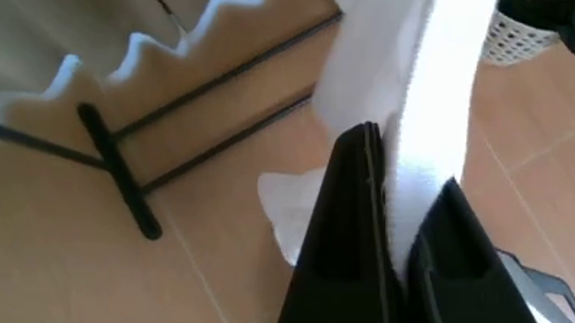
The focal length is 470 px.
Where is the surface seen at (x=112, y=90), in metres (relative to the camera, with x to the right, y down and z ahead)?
(-0.464, -0.192, 1.341)

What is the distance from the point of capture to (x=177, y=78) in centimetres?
133.5

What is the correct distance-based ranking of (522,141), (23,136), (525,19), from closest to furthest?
1. (23,136)
2. (525,19)
3. (522,141)

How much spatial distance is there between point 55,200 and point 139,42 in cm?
47.0

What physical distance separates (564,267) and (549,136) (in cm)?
35.2

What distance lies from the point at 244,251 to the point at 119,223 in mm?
326

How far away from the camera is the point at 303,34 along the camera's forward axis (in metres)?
1.31

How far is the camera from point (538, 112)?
124.3cm

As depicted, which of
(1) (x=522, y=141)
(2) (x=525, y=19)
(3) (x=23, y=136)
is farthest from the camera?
(1) (x=522, y=141)

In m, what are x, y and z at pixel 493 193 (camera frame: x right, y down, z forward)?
(0.548, 0.084, 1.215)

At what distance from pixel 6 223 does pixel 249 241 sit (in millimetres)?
617

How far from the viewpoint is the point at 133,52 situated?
4.443 feet

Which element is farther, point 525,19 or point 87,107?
point 87,107

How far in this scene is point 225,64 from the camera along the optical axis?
1.33 meters

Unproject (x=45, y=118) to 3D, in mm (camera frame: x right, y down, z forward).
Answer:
(-632, -116, 1339)

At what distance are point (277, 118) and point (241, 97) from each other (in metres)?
0.12

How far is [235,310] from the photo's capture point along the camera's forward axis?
1213 mm

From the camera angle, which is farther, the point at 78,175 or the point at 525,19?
the point at 78,175

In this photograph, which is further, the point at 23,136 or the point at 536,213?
the point at 536,213

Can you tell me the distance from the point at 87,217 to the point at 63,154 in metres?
0.32

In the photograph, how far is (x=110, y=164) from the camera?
4.154 ft

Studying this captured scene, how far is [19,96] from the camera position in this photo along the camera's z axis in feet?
4.24

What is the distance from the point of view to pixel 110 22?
1194mm
